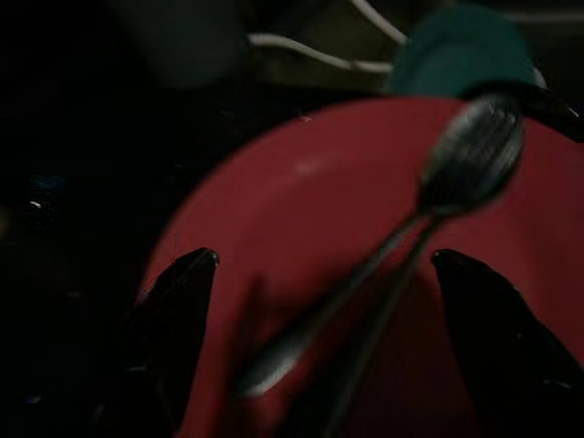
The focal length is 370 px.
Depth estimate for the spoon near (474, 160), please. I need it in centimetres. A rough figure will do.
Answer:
Approximately 15 cm
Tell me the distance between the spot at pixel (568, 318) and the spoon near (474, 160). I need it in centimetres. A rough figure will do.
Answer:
Approximately 7 cm
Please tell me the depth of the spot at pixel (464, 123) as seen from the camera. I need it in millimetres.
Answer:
Approximately 158 mm
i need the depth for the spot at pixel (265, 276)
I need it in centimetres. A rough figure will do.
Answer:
Approximately 18 cm
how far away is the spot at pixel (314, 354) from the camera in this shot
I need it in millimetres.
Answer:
Approximately 139 mm
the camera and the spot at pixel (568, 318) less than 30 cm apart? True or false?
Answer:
True
